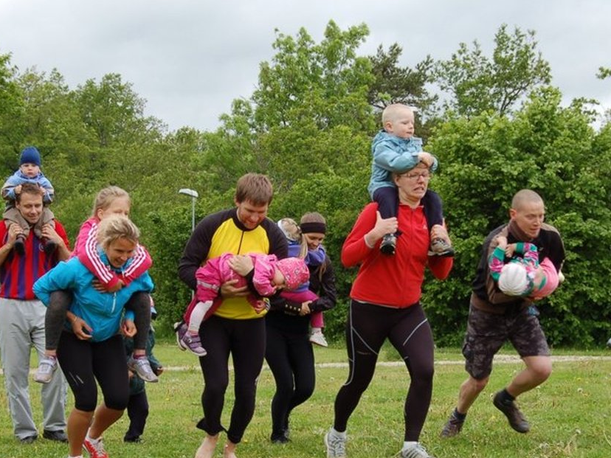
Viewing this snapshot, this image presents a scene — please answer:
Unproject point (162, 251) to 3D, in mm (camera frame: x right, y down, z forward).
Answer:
(-5322, 825, 35112)

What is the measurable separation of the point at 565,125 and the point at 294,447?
20.5 meters

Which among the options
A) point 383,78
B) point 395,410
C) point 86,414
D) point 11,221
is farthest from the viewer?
point 383,78

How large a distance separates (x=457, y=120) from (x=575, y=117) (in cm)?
340

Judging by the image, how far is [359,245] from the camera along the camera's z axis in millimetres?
6829

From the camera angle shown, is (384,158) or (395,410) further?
(395,410)

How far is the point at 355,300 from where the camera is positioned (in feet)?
23.4

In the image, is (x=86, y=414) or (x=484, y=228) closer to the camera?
(x=86, y=414)

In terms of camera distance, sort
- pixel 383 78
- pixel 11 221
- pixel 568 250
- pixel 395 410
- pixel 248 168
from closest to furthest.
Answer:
pixel 11 221
pixel 395 410
pixel 568 250
pixel 248 168
pixel 383 78

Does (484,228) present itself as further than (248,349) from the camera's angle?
Yes

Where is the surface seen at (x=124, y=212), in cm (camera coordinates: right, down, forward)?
(-142, -13, 738)

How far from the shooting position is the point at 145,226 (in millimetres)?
38377

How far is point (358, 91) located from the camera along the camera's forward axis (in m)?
50.8

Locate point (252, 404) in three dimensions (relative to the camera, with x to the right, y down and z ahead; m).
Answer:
(-0.40, 1.33, 7.13)

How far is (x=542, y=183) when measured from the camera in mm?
25585

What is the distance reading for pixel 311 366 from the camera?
8.46m

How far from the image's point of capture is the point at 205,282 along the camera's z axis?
6.75 meters

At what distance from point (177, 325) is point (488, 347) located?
2581 mm

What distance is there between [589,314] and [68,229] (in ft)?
77.6

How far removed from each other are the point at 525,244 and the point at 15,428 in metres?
4.69

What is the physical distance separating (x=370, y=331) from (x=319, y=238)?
1.91 m

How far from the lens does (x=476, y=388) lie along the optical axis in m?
7.92

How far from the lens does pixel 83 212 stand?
4063 centimetres
